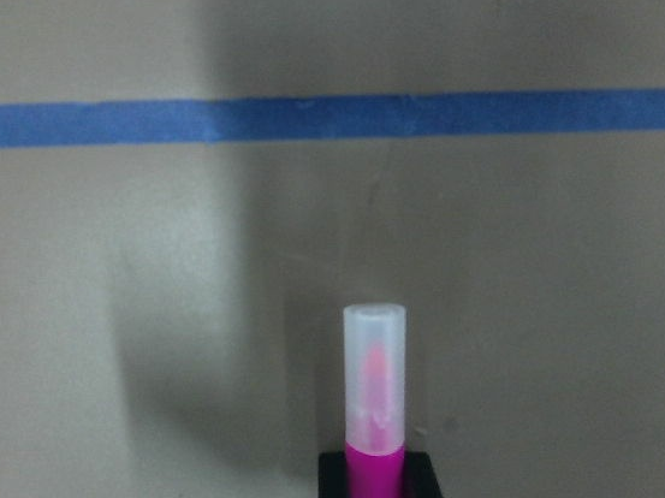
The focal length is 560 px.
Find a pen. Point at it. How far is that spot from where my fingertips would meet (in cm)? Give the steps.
Where the fingertips would meet: at (373, 488), depth ~ 16.0 cm
Pen: at (373, 327), depth ~ 13.7 cm
Ahead = object depth - fingertip depth = 13.7 - 16.0 = -2.3 cm
Right of the fingertips ~ -0.2 cm
Down from the fingertips ~ -4.8 cm
Total distance = sqrt(ahead**2 + right**2 + down**2) = sqrt((-2.3)**2 + (-0.2)**2 + (-4.8)**2) = 5.3 cm
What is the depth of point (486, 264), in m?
0.147
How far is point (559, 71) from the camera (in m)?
0.138
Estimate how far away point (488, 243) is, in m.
0.146
